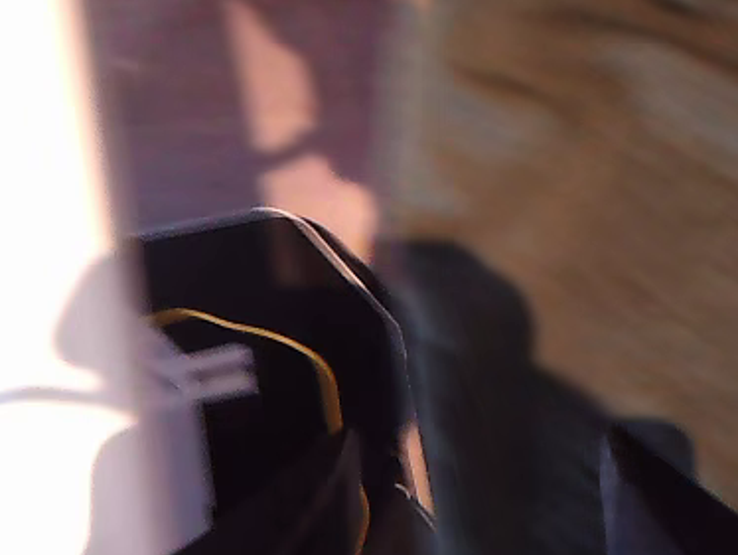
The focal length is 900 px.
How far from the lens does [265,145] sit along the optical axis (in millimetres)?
212

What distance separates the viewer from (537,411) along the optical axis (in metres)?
0.191

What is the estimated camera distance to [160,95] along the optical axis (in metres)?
0.217

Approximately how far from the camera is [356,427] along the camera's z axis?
0.644 ft

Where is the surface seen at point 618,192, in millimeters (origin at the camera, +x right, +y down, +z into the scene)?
(57, -19, 200)

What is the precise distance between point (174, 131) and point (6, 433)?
0.246 feet

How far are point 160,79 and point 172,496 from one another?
0.096m

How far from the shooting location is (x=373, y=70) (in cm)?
21.4

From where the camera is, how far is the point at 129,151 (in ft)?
0.703

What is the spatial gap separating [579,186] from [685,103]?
3.2cm

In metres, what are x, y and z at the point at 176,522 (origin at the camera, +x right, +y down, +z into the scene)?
(-0.039, 0.050, 0.190)

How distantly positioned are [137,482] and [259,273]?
0.050m

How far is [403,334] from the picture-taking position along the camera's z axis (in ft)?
0.654

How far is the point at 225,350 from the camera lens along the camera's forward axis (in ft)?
0.659

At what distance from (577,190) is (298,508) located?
0.120m

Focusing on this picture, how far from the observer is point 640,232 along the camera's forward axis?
0.647 feet

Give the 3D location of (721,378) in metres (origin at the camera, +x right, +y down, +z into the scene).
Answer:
(0.076, 0.022, 0.188)
